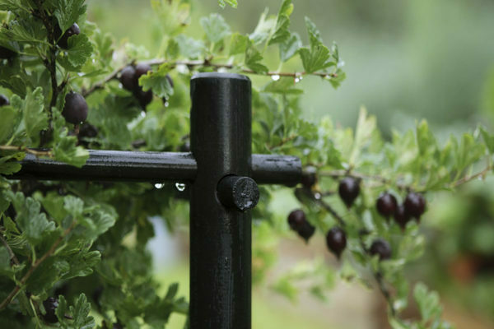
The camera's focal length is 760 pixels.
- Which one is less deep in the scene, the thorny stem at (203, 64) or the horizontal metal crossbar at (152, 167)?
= horizontal metal crossbar
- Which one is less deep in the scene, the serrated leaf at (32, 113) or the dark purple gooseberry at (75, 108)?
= serrated leaf
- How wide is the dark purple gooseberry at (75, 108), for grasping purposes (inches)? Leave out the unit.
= 0.5
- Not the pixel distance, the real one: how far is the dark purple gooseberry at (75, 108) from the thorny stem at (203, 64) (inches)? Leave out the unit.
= 3.3
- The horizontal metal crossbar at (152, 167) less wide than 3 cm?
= Yes
